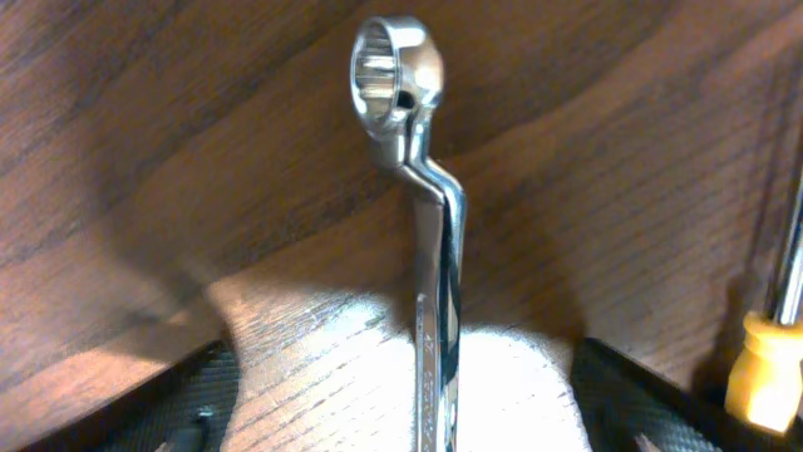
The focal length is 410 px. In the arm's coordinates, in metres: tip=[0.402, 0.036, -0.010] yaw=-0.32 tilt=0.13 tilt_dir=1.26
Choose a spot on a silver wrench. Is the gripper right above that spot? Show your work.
Silver wrench: pixel (397, 64)
Going straight down, the gripper lands at: (397, 365)
Offset right in the picture ~ 0.000 m
Offset up in the picture ~ 0.066 m
Picture right, in the arm's axes = (cos(yaw), sin(yaw)) = (cos(-0.32), sin(-0.32)) = (0.949, -0.315)
Picture up, in the arm's axes = (-sin(yaw), cos(yaw)) = (0.315, 0.949)
Move = offset right * picture right + offset up * picture up = 0.000 * (0.949, -0.315) + 0.066 * (0.315, 0.949) = (0.021, 0.063) m
New position = tip + move = (0.402, 0.036) + (0.021, 0.063) = (0.423, 0.099) m
Distance to move = sqrt(0.021**2 + 0.063**2) = 0.066 m
Lined up (within 0.02 m)? 0.066 >= 0.02, so no
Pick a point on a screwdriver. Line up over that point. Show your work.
Screwdriver: pixel (765, 382)
Going straight down, the gripper lands at: (397, 365)
Offset right in the picture ~ 0.079 m
Offset up in the picture ~ 0.004 m
Picture right, in the arm's axes = (cos(yaw), sin(yaw)) = (cos(-0.32), sin(-0.32)) = (0.949, -0.315)
Picture up, in the arm's axes = (-sin(yaw), cos(yaw)) = (0.315, 0.949)
Move = offset right * picture right + offset up * picture up = 0.079 * (0.949, -0.315) + 0.004 * (0.315, 0.949) = (0.076, -0.021) m
New position = tip + move = (0.402, 0.036) + (0.076, -0.021) = (0.478, 0.015) m
Distance to move = sqrt(0.076**2 + (-0.021)**2) = 0.079 m
Lined up before moving (within 0.02 m)? 0.079 >= 0.02, so no
